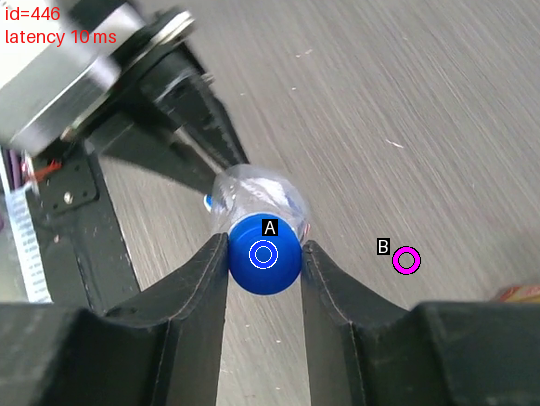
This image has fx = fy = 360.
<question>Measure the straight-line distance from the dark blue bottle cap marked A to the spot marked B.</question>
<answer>about 0.344 m</answer>
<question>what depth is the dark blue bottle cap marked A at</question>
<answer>about 0.140 m</answer>
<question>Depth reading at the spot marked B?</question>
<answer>about 0.436 m</answer>
